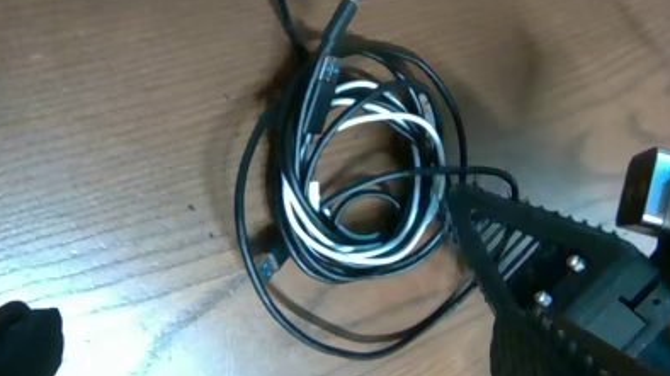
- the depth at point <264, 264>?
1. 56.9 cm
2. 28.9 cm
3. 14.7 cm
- 2.
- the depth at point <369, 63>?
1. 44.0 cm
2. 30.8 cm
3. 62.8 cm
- 2.
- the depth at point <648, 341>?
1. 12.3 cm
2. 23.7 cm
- 2.
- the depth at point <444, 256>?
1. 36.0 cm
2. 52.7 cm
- 1.
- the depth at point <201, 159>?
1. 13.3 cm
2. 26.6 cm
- 2.
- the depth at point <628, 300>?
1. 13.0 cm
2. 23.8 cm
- 2.
